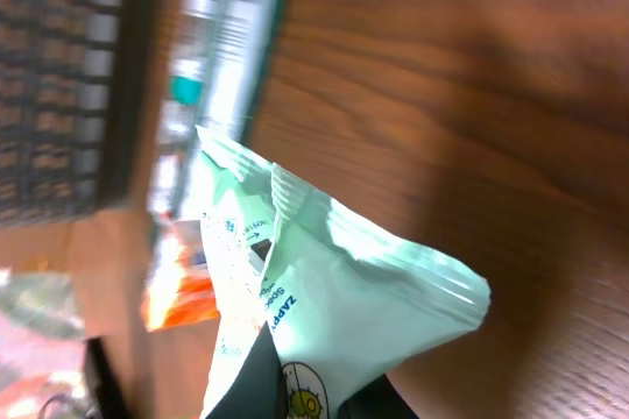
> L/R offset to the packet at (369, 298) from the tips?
It's 0.5 inches right.
